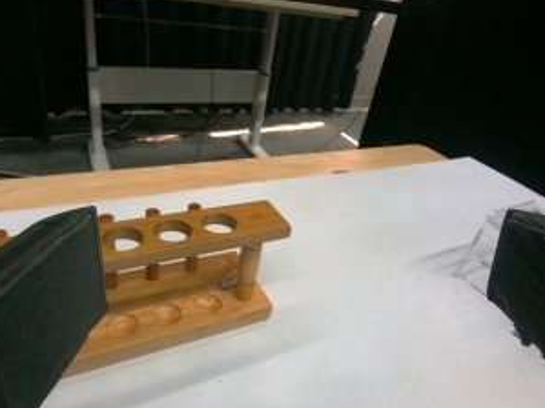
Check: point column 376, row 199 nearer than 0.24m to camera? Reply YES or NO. NO
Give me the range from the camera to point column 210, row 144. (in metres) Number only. 1.987
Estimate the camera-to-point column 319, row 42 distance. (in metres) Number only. 2.377
